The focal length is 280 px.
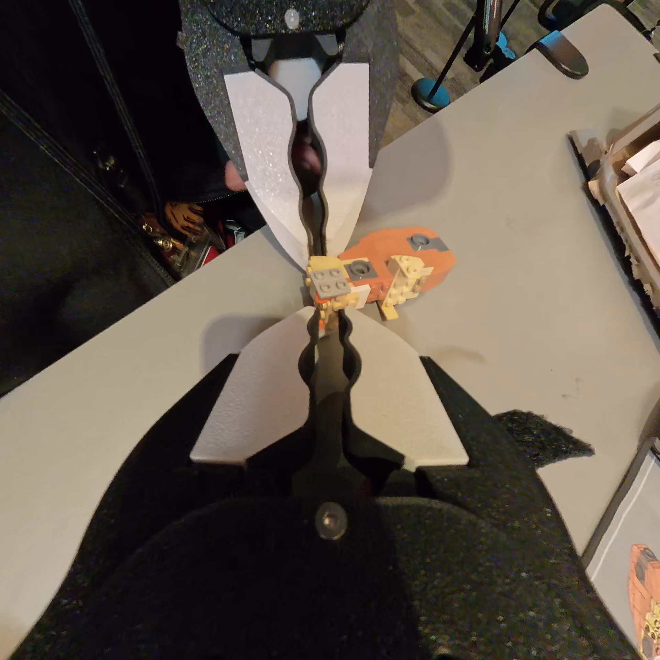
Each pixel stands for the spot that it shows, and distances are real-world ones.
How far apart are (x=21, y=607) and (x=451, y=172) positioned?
1.122ft

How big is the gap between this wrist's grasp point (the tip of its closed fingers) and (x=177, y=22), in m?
0.205

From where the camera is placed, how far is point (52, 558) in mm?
107

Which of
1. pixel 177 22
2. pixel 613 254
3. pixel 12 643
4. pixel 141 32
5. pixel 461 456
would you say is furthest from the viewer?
pixel 613 254

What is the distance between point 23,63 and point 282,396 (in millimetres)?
161

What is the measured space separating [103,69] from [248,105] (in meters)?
0.074

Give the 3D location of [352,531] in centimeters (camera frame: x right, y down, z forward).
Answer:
(0.4, 3.5, 4.9)

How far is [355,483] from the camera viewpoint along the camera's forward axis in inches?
5.65

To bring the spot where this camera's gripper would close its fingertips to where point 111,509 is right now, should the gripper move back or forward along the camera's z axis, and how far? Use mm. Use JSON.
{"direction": "back", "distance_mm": 90}

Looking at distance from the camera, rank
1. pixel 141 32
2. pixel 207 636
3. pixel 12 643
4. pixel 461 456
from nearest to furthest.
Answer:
pixel 207 636 < pixel 461 456 < pixel 12 643 < pixel 141 32

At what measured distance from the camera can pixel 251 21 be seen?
111 mm

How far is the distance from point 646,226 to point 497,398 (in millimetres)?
254

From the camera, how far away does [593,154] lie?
26.8cm

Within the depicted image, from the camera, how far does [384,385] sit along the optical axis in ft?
0.274

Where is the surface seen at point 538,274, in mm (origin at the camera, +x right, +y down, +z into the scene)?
(168, -45, 224)

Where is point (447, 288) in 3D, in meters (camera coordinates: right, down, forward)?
(0.083, -0.029, 0.196)

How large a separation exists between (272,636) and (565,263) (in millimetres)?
305

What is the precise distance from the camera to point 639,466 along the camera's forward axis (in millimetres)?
190

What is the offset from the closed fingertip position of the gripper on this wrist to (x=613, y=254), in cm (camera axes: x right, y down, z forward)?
(26.3, -6.1, 11.4)

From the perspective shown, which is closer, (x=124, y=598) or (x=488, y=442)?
(x=124, y=598)

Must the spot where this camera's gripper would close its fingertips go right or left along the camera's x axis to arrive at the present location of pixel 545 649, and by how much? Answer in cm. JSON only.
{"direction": "right", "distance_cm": 2.9}

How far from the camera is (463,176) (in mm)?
234

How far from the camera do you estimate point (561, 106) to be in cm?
31.0

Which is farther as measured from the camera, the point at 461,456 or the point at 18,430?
the point at 18,430

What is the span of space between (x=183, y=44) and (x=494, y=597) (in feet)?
0.639

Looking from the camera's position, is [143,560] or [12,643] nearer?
[143,560]

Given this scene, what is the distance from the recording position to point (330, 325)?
0.499 feet
